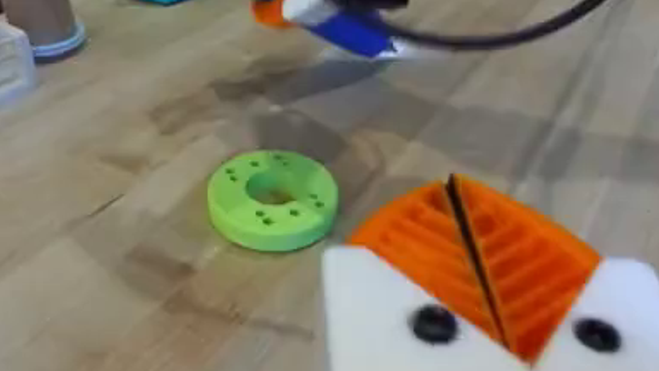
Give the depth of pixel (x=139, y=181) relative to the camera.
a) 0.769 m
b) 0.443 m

b

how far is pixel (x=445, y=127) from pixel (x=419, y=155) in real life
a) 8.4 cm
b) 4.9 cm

b

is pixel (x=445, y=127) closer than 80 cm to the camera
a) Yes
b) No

a

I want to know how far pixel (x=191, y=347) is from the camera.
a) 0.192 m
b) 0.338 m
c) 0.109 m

b

